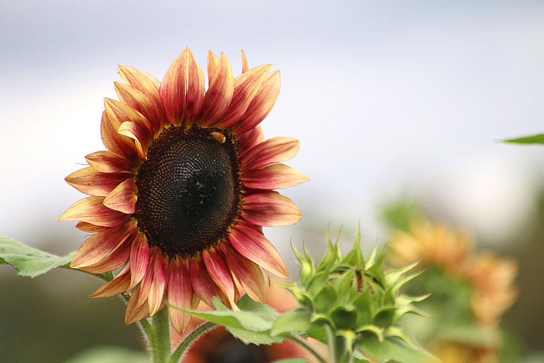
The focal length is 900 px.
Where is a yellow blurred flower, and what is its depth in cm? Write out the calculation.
Pixel: (431, 247)
Endpoints: (390, 244), (471, 249)
Span in the image = √((471 − 390)² + (249 − 244)²) = 81 px
Real span ≈ 8.3 cm
Depth = focal length × real span / span in the image = 900 × 8.3 / 81 = 92.2 cm
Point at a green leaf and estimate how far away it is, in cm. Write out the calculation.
Pixel: (230, 317)
Endpoints: (168, 305), (271, 325)
Span in the image = √((271 − 168)² + (325 − 305)²) = 105 px
Real span ≈ 4.4 cm
Depth = focal length × real span / span in the image = 900 × 4.4 / 105 = 37.7 cm
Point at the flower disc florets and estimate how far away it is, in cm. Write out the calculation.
Pixel: (188, 190)
Endpoints: (173, 256), (202, 129)
Span in the image = √((202 − 173)² + (256 − 129)²) = 130 px
Real span ≈ 6.7 cm
Depth = focal length × real span / span in the image = 900 × 6.7 / 130 = 46.4 cm
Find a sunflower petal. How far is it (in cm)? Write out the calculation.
Pixel: (174, 90)
Endpoints: (172, 124), (182, 51)
Span in the image = √((182 − 172)² + (124 − 51)²) = 74 px
Real span ≈ 3.7 cm
Depth = focal length × real span / span in the image = 900 × 3.7 / 74 = 45.0 cm
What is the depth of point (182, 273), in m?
0.47
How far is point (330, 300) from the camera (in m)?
0.39
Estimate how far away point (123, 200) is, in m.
0.44
